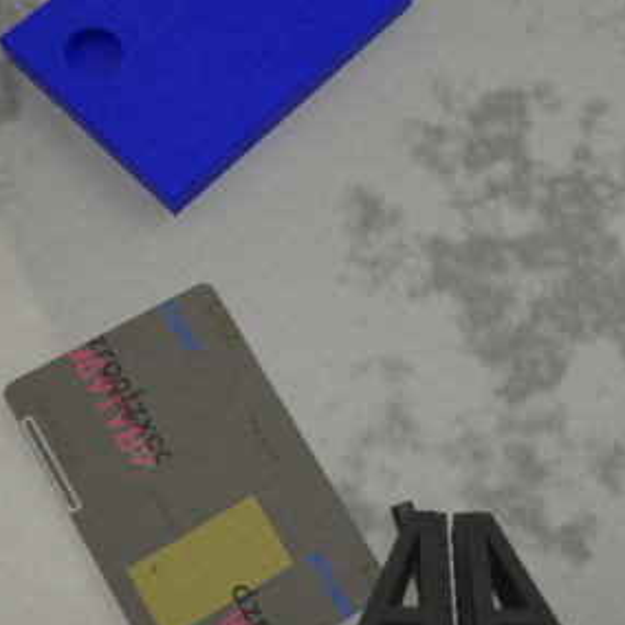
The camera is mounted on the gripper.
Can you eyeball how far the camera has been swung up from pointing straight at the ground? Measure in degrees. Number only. 18
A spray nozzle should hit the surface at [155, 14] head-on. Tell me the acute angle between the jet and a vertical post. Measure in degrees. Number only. 0
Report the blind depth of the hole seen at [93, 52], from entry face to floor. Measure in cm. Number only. 0.6
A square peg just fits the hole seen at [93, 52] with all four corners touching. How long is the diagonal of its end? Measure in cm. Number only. 1.4
